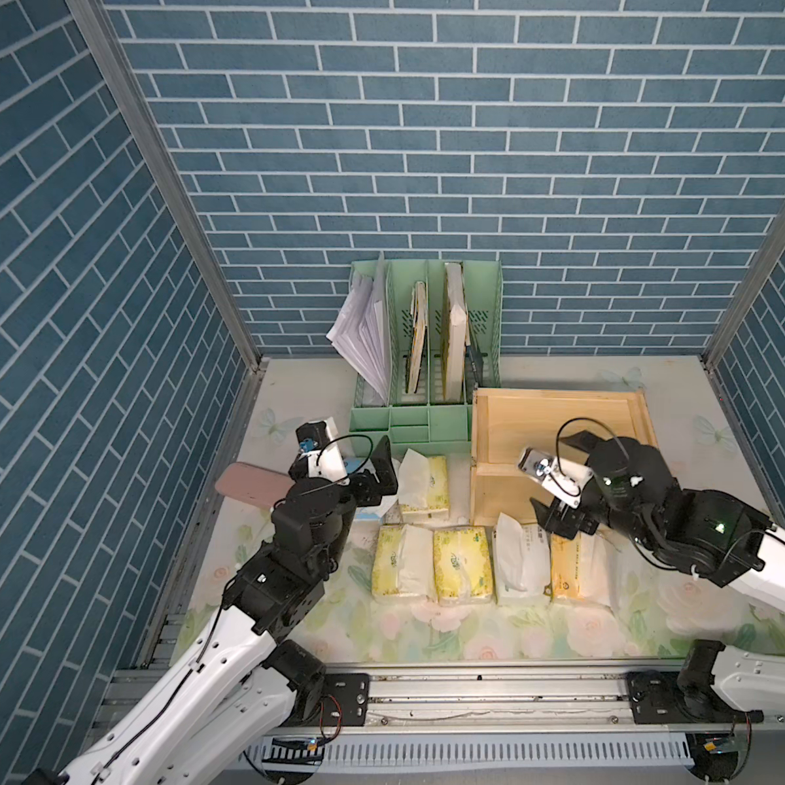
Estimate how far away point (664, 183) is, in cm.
92.8
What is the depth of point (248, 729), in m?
0.57
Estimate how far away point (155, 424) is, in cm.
88.7
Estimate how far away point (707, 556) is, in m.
0.46
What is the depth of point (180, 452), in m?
0.96
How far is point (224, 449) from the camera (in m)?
1.12
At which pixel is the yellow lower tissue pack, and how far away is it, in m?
(464, 566), 0.854 m
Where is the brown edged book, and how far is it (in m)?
(419, 292), 1.074 m
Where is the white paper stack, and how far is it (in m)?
(360, 330), 0.923 m
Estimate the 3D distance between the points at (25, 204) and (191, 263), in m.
0.40
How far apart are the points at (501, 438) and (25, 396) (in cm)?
66.2
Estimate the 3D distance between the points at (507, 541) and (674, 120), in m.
0.79
